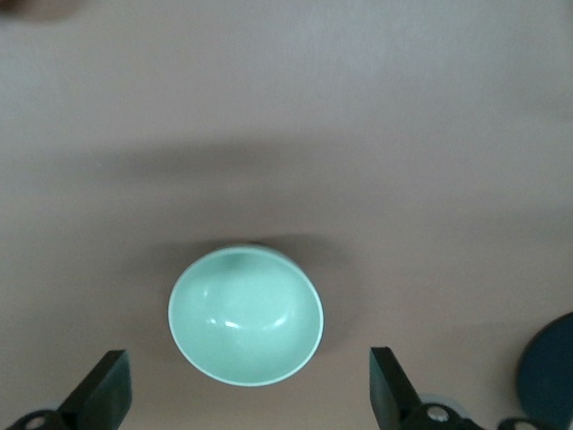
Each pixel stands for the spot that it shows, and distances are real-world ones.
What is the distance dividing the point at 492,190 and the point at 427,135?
0.08 m

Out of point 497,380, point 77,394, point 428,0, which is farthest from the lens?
point 497,380

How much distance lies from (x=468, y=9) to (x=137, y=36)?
27.1 centimetres

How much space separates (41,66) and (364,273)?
1.128 feet

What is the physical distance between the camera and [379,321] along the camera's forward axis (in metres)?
0.40

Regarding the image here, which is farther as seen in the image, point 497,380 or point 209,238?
point 497,380

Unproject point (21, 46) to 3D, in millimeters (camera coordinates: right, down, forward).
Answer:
(-227, -144, 338)

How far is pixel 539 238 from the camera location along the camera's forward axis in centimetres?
37.5

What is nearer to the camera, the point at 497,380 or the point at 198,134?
the point at 198,134

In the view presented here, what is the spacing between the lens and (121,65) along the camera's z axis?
1.116ft

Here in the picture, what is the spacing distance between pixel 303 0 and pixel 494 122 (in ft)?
0.62

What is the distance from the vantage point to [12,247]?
1.288 ft

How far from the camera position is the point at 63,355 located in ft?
1.40

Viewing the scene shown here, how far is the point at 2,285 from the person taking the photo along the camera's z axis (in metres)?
0.41

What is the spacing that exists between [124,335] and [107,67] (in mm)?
264

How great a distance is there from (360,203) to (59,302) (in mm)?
316

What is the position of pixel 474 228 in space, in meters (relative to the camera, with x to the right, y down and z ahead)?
(0.171, 0.012, 0.374)

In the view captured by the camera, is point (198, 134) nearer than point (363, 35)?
No

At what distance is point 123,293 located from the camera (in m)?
0.40

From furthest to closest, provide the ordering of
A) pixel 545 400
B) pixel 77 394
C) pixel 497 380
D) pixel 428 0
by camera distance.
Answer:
pixel 497 380 → pixel 545 400 → pixel 428 0 → pixel 77 394

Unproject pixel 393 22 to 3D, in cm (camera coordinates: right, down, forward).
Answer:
(8.7, -15.6, 32.5)

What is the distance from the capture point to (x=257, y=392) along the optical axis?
0.43m

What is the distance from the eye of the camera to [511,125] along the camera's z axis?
1.135 feet
